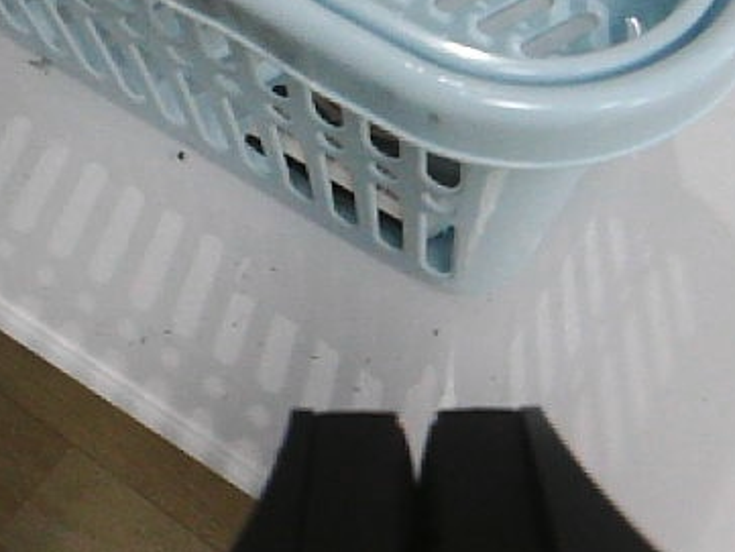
**Which one is closer to the lens, pixel (267, 524) or pixel (243, 455), in this image?**
pixel (267, 524)

**From the camera's point of view, is pixel (25, 64) or pixel (676, 37) farther away?**
pixel (25, 64)

**Estimate how far from the lens pixel (648, 320) is. Use metres. Just the number.**
0.380

**How far does the camera sit from pixel (560, 37), in metres? Just the number.**
0.422

**What distance separates pixel (560, 371) from the camera, in metres? Just the number.**
0.372

**How far off is pixel (560, 371) from pixel (676, 37), in metres? Just the number.**
0.187

